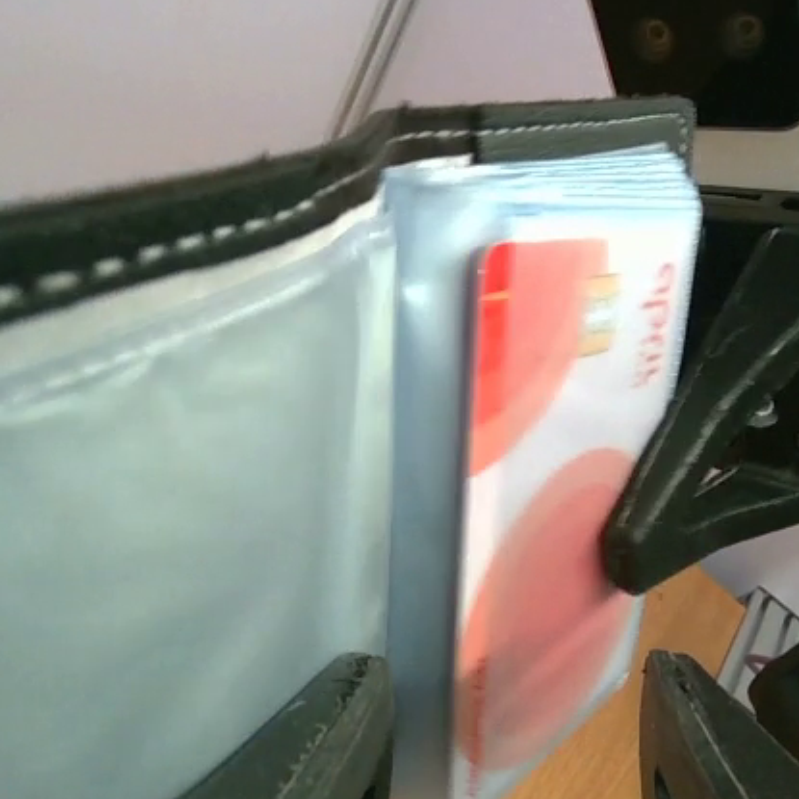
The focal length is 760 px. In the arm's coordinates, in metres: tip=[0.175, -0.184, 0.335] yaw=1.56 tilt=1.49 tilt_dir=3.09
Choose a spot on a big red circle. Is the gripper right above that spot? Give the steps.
Big red circle: at (545, 547)
Where the gripper would land: (454, 765)
Gap right in the picture ≈ 0.001 m
Gap up in the picture ≈ 0.021 m
Picture right, in the arm's axes = (cos(yaw), sin(yaw)) = (cos(1.56), sin(1.56)) = (0.011, 1.000)
Picture up, in the arm's axes = (-sin(yaw), cos(yaw)) = (-1.000, 0.011)
Move = gap right × picture right + gap up × picture up = 0.001 × (0.011, 1.000) + 0.021 × (-1.000, 0.011) = (-0.021, 0.001) m
New position = tip + move = (0.175, -0.184) + (-0.021, 0.001) = (0.154, -0.183) m
Distance to move = √((-0.021)² + 0.001²) = 0.021 m
Lined up (within 0.02 m)? 0.021 ≥ 0.02, so no
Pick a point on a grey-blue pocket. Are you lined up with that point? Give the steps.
Grey-blue pocket: at (131, 547)
Where the gripper would land: (454, 765)
Gap right in the picture ≈ -0.046 m
Gap up in the picture ≈ -0.015 m, ignoring height (the point only appears above the landing spot because of the viewpoint)
Picture right, in the arm's axes = (cos(yaw), sin(yaw)) = (cos(1.56), sin(1.56)) = (0.011, 1.000)
Picture up, in the arm's axes = (-sin(yaw), cos(yaw)) = (-1.000, 0.011)
Move = gap right × picture right + gap up × picture up = -0.046 × (0.011, 1.000) + (-0.015) × (-1.000, 0.011) = (0.014, -0.046) m
New position = tip + move = (0.175, -0.184) + (0.014, -0.046) = (0.189, -0.230) m
Distance to move = √(0.014² + (-0.046)²) = 0.048 m
Lined up (within 0.02 m)? 0.048 ≥ 0.02, so no
